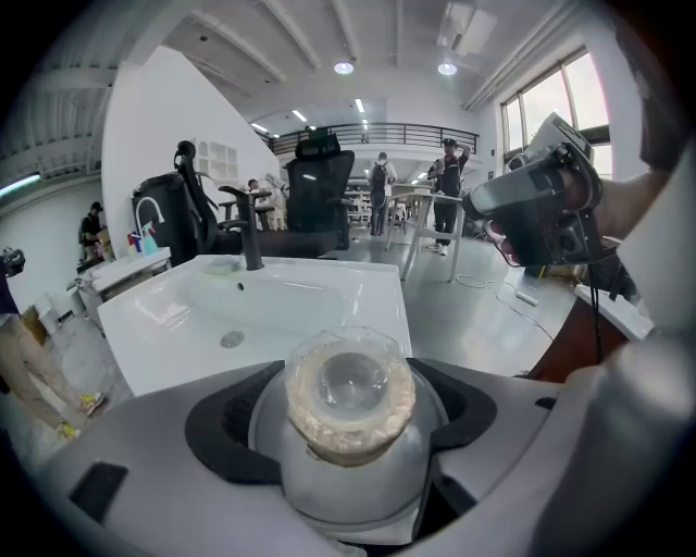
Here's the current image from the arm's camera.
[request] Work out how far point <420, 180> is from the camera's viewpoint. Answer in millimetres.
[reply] 4745 millimetres or so.
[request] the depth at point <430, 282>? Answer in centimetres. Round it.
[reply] It's roughly 149 centimetres from the lens.
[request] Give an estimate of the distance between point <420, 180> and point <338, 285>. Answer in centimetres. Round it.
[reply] Roughly 609 centimetres.
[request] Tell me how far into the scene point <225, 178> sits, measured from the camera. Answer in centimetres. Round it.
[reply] Somewhere near 230 centimetres.
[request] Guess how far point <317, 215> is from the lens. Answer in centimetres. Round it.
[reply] Looks like 111 centimetres.
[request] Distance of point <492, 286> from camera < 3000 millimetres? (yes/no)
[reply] yes
